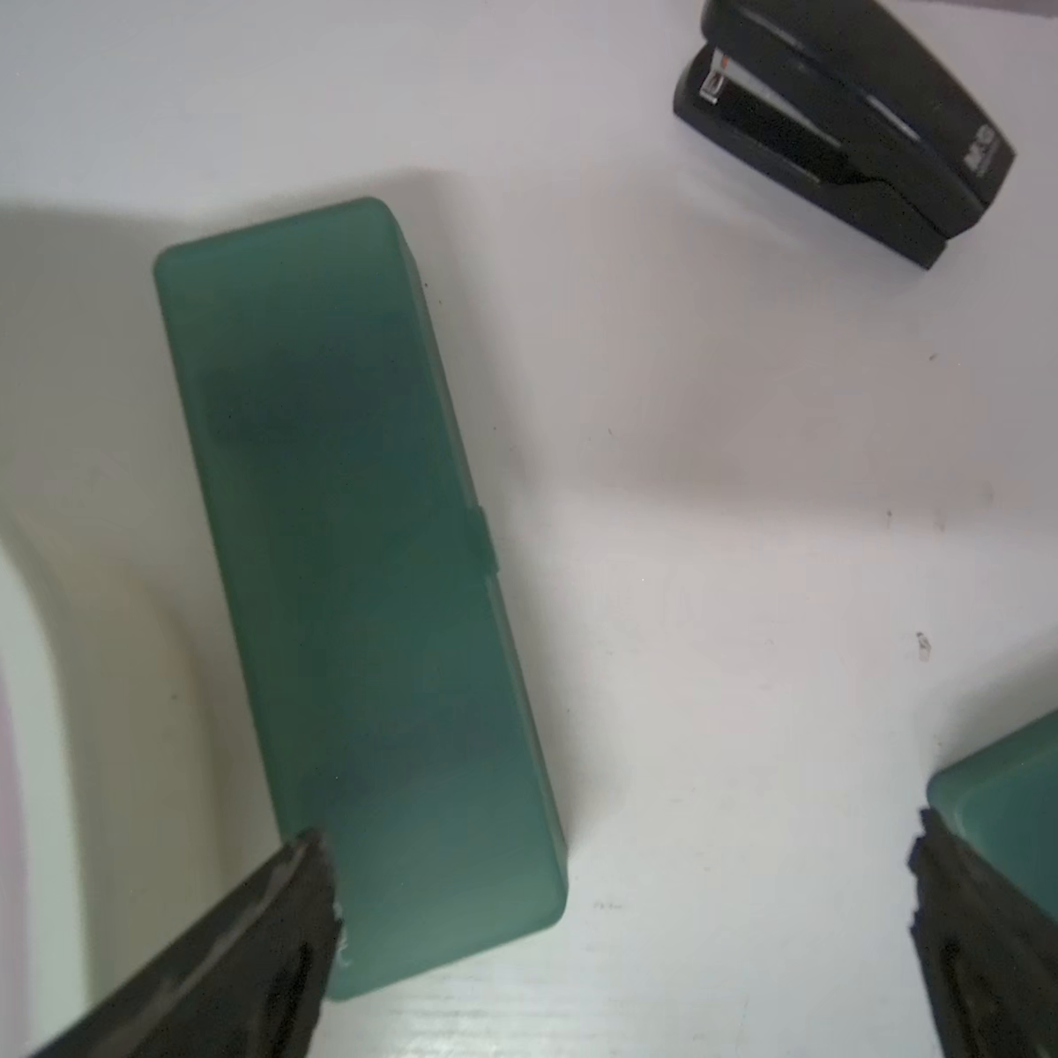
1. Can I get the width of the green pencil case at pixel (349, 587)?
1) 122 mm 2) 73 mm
2
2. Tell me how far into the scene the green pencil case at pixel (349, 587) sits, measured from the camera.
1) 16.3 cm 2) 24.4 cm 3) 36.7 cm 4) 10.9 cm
1
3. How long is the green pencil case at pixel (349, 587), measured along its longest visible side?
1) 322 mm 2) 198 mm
2
